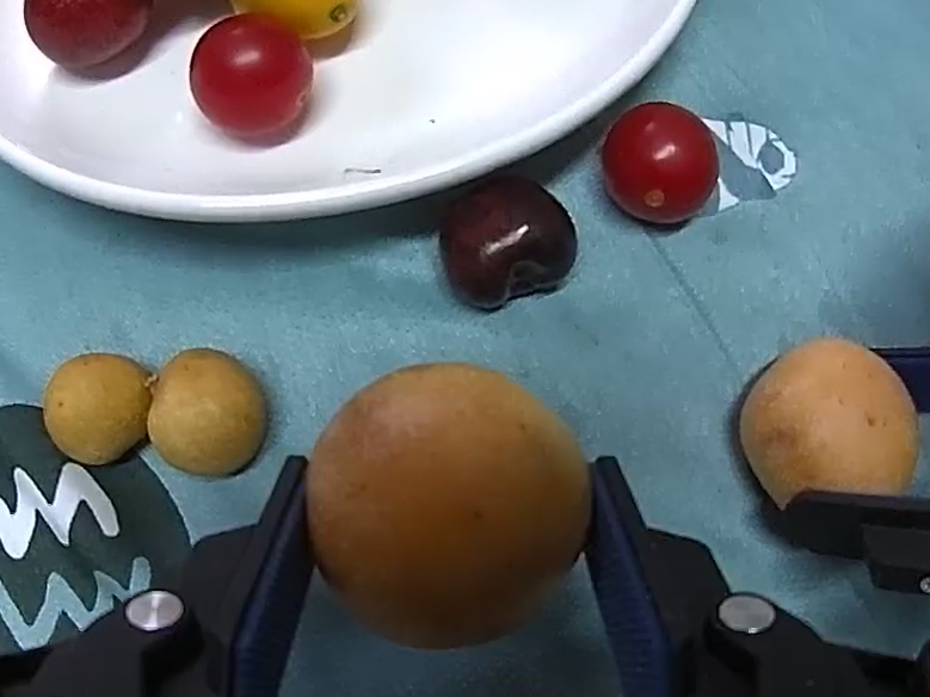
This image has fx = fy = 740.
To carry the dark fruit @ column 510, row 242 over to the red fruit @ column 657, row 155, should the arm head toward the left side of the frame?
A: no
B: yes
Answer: A: no
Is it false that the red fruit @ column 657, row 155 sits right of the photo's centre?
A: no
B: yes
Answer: A: no
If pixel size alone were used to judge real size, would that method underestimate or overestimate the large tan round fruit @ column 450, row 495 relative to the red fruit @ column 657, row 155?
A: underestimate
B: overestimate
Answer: B: overestimate
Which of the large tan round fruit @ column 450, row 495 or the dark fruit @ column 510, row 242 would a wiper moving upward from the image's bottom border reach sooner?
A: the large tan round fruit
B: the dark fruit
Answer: A: the large tan round fruit
